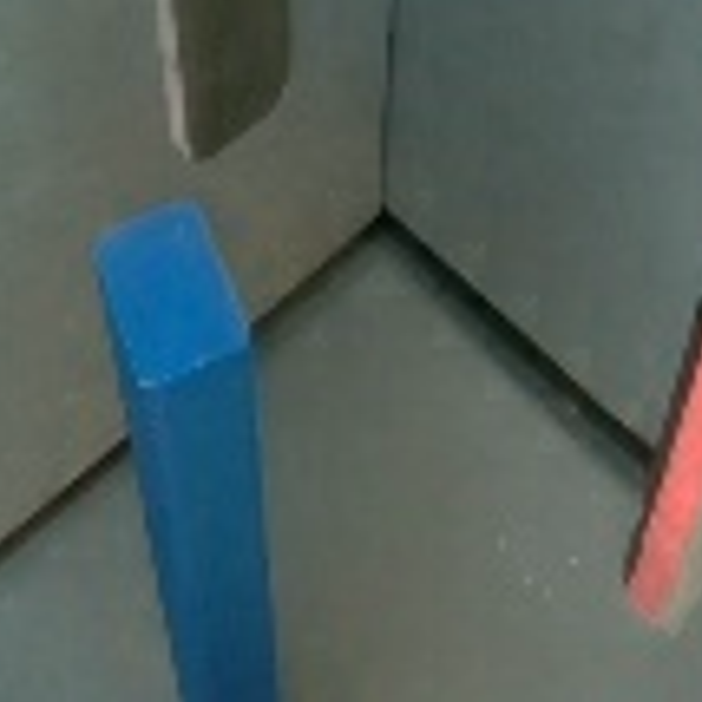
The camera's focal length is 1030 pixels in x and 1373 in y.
Q1. Figure out the depth difference between the point at column 95, row 219 and the closer point at column 232, row 698
No need to be exact.
A1. 11 cm

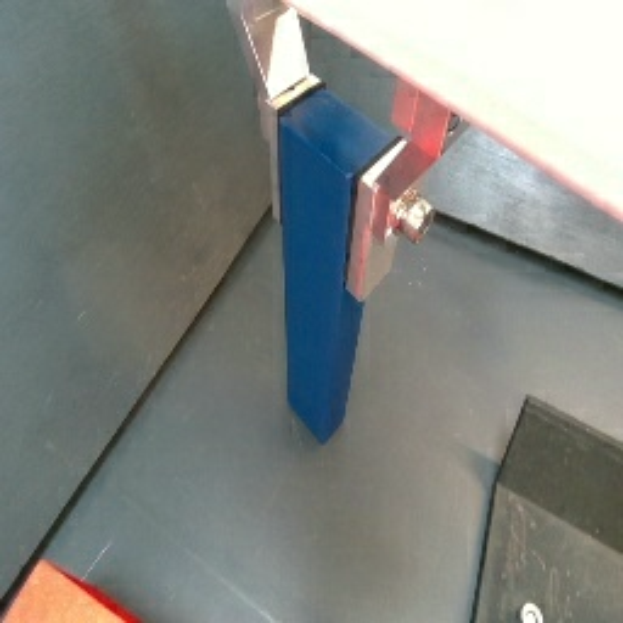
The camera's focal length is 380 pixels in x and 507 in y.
Q2. Figure out the depth difference between the point at column 86, row 40 and the closer point at column 86, row 565
No need to be exact.
A2. 3 cm

